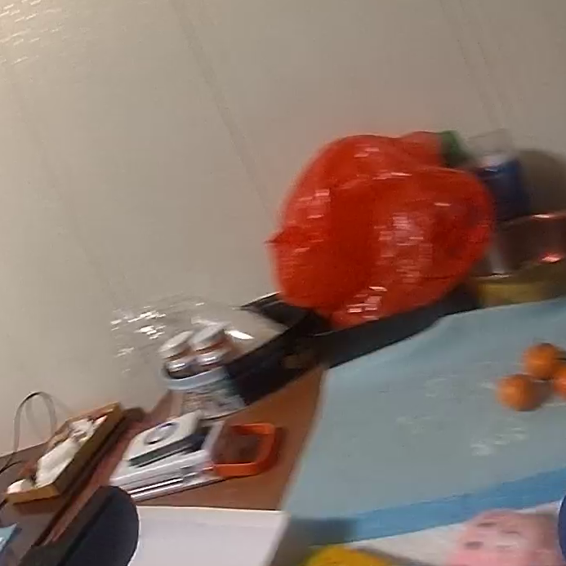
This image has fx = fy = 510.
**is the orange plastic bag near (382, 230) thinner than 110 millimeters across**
nope

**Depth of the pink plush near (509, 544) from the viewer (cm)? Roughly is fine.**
26 centimeters

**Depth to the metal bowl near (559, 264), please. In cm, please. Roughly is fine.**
50 centimeters

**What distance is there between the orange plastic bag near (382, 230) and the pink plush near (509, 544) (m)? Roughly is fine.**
0.40 meters

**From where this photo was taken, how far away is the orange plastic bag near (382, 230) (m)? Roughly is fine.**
0.57 meters

